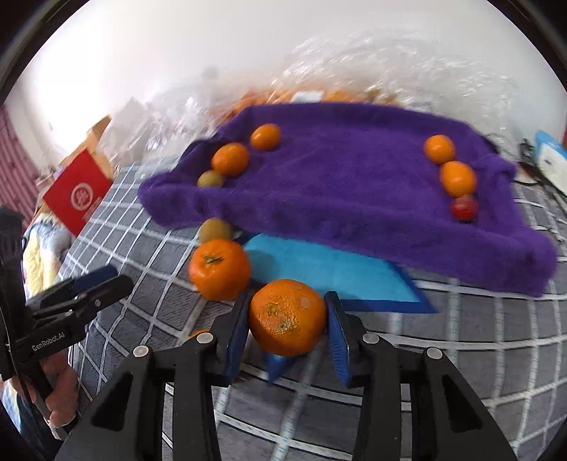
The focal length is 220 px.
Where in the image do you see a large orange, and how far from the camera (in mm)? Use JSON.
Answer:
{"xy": [287, 322], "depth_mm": 94}

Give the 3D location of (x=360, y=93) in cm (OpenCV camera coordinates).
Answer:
(11.7, -24.1, 28.1)

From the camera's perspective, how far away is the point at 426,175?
0.174 metres

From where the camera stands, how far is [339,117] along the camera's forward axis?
0.820 ft

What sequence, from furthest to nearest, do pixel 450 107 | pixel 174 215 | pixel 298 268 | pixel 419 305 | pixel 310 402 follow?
pixel 450 107
pixel 174 215
pixel 298 268
pixel 419 305
pixel 310 402

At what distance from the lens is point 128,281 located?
0.144 metres

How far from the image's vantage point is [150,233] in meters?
0.203

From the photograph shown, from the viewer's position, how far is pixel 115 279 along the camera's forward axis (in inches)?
5.24

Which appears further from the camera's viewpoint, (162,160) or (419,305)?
(162,160)

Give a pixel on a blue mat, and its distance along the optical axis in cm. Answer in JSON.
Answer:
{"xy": [330, 271], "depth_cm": 14.2}

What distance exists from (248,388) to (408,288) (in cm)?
11.5

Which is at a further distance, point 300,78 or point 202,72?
point 202,72

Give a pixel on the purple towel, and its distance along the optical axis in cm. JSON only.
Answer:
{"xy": [354, 184], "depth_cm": 18.2}

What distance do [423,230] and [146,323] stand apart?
20.6cm

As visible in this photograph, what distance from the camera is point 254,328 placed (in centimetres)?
9.9

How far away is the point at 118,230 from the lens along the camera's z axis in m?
0.226

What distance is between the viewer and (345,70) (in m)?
0.279

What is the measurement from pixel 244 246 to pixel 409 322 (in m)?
0.130

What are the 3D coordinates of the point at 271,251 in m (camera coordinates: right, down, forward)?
(-0.012, 0.007, 0.162)

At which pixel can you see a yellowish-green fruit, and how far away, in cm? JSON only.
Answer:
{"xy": [214, 229], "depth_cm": 15.9}

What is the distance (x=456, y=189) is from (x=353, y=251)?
0.110 meters
